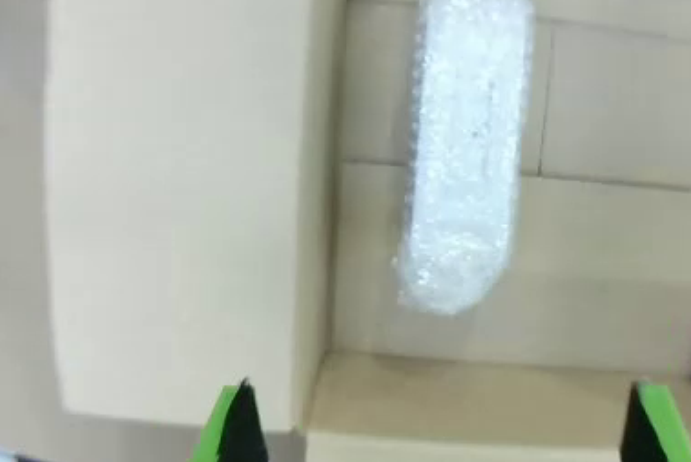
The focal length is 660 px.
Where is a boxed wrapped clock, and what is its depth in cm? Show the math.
Location: (462, 134)
Edges: (413, 129), (520, 139)
Apparent size = √((520 - 413)² + (139 - 129)²) = 107 px
Real size ≈ 5.2 cm
Depth = focal length · real size / apparent size = 660 · 5.2 / 107 = 32.1 cm
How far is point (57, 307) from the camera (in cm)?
28.8
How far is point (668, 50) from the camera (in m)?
0.372
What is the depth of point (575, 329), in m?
0.411
